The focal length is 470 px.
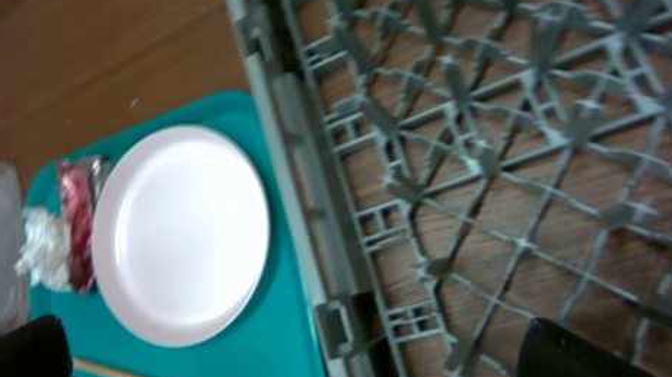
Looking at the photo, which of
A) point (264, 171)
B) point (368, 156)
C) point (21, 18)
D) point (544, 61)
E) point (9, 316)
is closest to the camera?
point (544, 61)

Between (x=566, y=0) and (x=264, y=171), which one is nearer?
(x=566, y=0)

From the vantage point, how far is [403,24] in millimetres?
352

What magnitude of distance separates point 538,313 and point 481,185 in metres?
0.09

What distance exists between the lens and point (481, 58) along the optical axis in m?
0.33

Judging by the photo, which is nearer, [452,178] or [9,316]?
[452,178]

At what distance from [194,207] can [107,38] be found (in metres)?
0.23

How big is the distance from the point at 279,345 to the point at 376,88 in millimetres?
214

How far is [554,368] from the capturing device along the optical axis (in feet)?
0.29

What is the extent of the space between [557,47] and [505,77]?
0.04 meters

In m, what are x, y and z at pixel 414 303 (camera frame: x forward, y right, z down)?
(0.333, 0.053, 0.078)

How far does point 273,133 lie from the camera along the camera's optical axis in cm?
28.4

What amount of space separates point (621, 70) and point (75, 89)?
0.50 m

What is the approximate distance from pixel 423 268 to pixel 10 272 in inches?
16.72

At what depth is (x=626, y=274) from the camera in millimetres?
296

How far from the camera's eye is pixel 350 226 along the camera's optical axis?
0.34 m

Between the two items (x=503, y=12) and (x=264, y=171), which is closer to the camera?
(x=503, y=12)

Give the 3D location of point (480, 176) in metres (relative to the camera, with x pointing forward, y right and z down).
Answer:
(0.328, 0.096, -0.008)

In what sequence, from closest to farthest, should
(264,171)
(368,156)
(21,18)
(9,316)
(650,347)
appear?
(650,347)
(368,156)
(264,171)
(9,316)
(21,18)

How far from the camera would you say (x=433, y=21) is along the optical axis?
331 mm

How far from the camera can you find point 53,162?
1.545 feet

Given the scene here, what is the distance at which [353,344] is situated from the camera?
0.888ft

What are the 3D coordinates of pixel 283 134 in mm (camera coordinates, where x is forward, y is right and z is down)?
(289, -33, -33)
